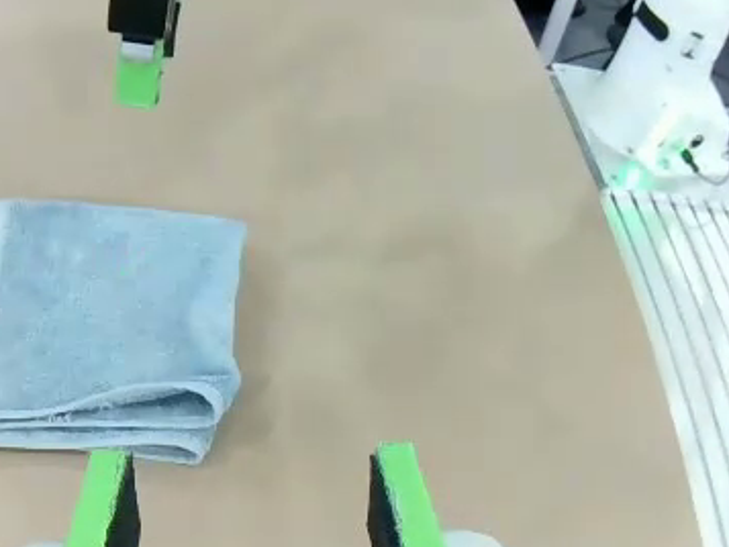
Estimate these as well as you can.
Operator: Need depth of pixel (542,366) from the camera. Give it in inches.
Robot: around 19.3 in
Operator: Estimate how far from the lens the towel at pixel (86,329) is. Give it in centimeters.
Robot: around 43.3 cm
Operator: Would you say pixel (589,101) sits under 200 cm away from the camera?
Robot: yes
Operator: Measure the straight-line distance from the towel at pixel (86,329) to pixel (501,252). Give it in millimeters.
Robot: around 301 mm
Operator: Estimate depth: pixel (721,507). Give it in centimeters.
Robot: around 61.0 cm
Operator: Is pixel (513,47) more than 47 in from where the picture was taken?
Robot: no
